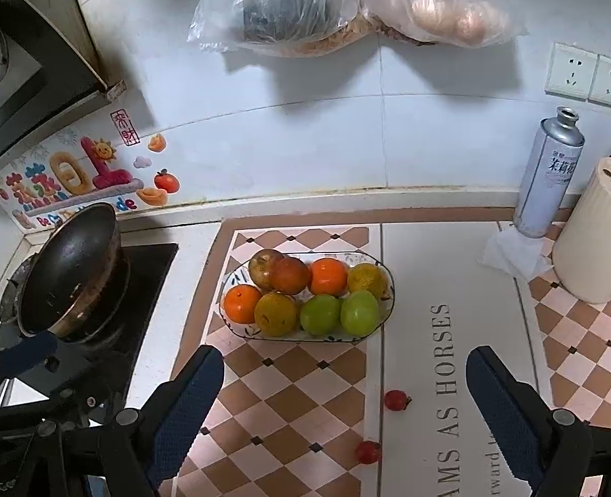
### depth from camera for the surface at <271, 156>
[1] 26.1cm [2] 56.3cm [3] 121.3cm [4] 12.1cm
2

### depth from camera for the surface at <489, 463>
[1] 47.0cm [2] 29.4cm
2

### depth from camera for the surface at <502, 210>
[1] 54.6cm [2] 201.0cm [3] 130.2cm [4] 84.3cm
1

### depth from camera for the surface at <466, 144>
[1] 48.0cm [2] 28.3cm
1

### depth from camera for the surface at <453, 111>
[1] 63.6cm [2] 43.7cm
2

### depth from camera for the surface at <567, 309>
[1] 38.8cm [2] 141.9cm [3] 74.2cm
1

